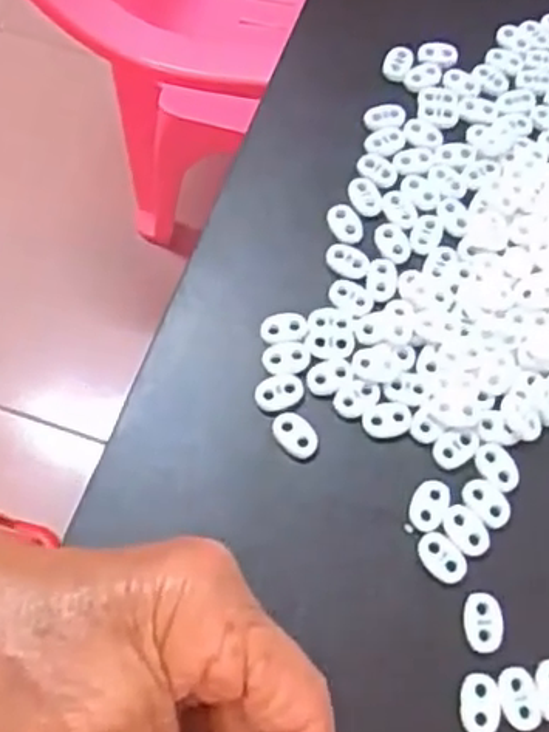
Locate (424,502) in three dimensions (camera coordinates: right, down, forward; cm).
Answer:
(6.6, 5.9, 38.5)

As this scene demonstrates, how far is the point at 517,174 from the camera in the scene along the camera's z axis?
44.1 centimetres

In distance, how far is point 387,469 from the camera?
0.393 m

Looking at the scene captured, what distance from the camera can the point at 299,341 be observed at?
0.412 metres

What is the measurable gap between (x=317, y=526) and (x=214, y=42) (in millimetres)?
842

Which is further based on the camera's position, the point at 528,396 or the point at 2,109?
the point at 2,109

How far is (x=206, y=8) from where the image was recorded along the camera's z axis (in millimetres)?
1092

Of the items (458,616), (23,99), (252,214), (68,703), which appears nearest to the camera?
(68,703)

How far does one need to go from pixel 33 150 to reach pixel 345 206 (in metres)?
1.369

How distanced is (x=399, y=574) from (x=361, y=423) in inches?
2.67

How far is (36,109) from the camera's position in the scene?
159.5 cm

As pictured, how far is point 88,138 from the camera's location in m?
1.628

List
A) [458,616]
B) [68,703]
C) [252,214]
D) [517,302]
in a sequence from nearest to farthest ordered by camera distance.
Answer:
[68,703], [458,616], [517,302], [252,214]

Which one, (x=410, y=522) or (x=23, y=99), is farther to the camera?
(x=23, y=99)

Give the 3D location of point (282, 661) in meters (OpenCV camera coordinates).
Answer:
(0.002, 0.074, 0.226)

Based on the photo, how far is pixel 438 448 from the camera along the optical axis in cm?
39.5

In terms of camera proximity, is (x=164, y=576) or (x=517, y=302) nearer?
(x=164, y=576)

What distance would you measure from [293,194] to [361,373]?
111 mm

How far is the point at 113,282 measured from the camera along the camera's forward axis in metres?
1.815

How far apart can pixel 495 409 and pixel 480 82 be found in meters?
0.192

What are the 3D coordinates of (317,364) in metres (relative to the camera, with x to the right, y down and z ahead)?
(0.021, -0.001, 0.408)

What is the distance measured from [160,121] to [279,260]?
655 millimetres

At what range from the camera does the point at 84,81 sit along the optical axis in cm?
153.0
